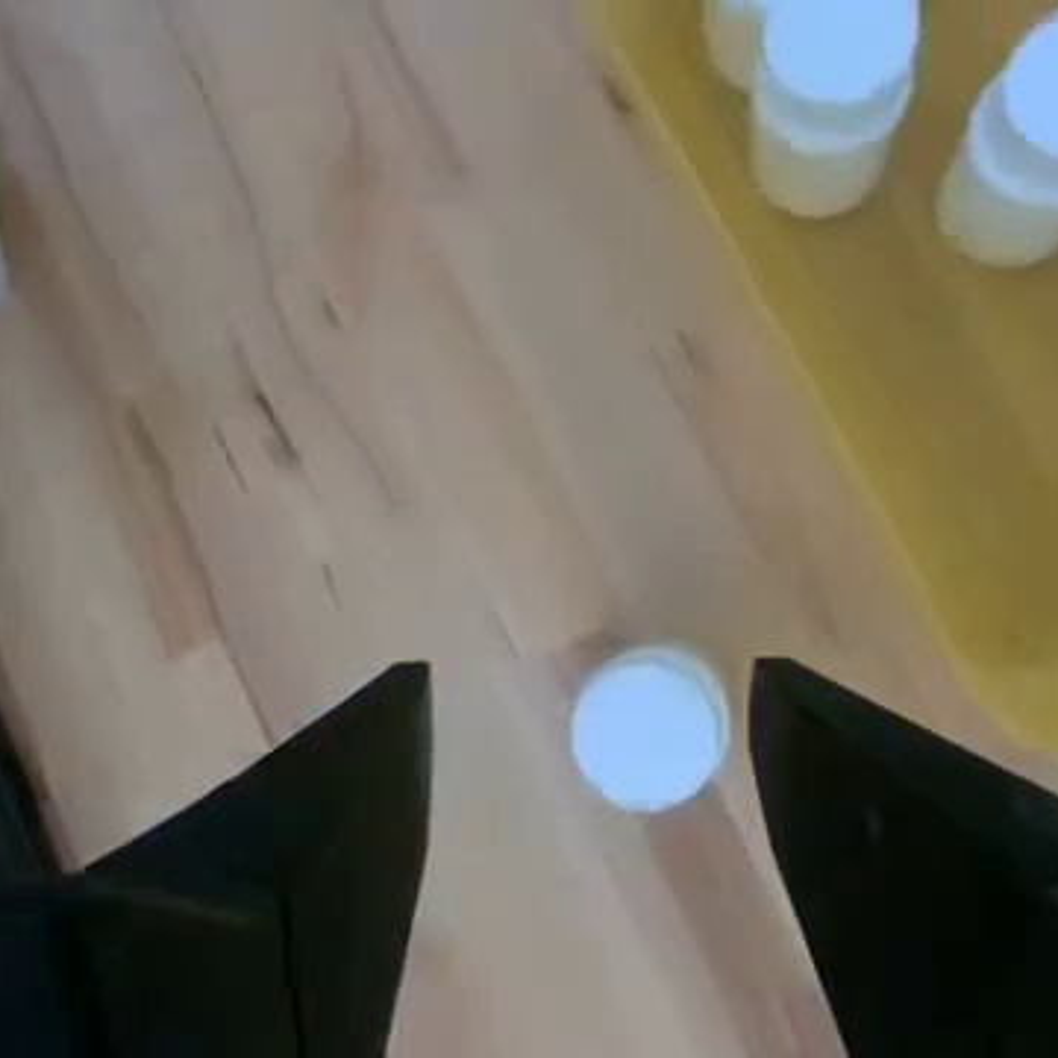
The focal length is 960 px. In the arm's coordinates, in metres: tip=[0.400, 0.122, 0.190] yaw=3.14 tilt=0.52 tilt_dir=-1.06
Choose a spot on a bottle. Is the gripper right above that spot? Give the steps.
Bottle: pixel (648, 730)
Spot straight below the gripper: (705, 668)
Error right in the picture ≈ -0.013 m
Error up in the picture ≈ -0.014 m
Picture right, in the arm's axes = (cos(yaw), sin(yaw)) = (cos(3.14), sin(3.14)) = (-1.000, 0.002)
Picture up, in the arm's axes = (-sin(yaw), cos(yaw)) = (-0.002, -1.000)
Move = error right × picture right + error up × picture up = -0.013 × (-1.000, 0.002) + (-0.014) × (-0.002, -1.000) = (0.013, 0.014) m
Goal = tip + move = (0.400, 0.122) + (0.013, 0.014) = (0.413, 0.136) m
Distance to move = √(0.013² + 0.014²) = 0.019 m
Lined up (within 0.02 m)? 0.019 < 0.02, so yes
